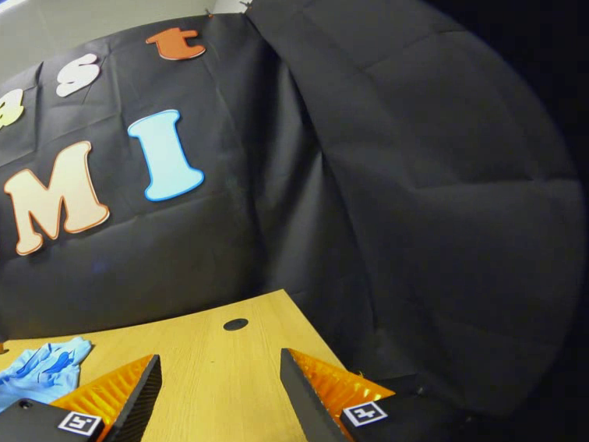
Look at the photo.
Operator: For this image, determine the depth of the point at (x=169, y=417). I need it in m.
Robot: 0.194 m
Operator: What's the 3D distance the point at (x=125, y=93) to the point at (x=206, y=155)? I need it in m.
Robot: 0.414 m
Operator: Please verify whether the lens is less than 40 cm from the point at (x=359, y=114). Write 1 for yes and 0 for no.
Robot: 0
